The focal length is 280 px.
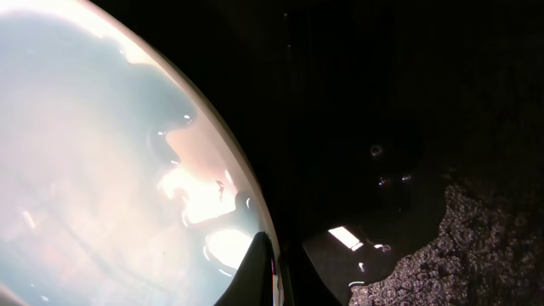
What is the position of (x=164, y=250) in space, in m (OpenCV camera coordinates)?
(-0.045, 0.042, 0.116)

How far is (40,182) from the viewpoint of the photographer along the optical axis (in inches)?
4.59

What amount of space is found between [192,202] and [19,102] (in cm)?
7.5

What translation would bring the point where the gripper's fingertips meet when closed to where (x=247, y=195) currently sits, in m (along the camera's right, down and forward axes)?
(-0.007, -0.019, 0.002)

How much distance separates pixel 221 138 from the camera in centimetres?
9.0

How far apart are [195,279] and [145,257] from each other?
0.94 inches

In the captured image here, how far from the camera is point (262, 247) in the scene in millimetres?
78

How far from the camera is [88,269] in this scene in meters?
0.132

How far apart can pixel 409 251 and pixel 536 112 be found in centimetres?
5.5

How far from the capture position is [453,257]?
0.092 meters

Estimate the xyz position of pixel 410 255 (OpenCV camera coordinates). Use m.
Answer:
(0.049, 0.036, 0.095)

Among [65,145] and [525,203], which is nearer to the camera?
[525,203]

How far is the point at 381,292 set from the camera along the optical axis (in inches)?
4.06

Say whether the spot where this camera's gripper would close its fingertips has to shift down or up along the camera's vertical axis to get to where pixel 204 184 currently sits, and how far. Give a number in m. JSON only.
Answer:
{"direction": "up", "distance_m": 0.023}

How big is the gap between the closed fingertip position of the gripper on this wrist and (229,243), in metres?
0.020

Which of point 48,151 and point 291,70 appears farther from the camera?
point 48,151

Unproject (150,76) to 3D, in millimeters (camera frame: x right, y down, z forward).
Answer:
(-38, -24, 87)

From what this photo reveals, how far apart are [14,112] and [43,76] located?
0.024m

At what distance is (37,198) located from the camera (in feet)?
0.396

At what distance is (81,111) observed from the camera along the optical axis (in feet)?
0.320

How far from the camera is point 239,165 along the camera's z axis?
3.63 inches

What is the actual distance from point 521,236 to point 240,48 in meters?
0.104

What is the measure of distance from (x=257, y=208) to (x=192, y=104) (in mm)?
42

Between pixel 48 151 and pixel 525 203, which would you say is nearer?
pixel 525 203

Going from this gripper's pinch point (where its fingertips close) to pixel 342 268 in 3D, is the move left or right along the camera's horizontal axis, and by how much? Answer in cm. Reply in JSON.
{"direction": "right", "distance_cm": 2.7}
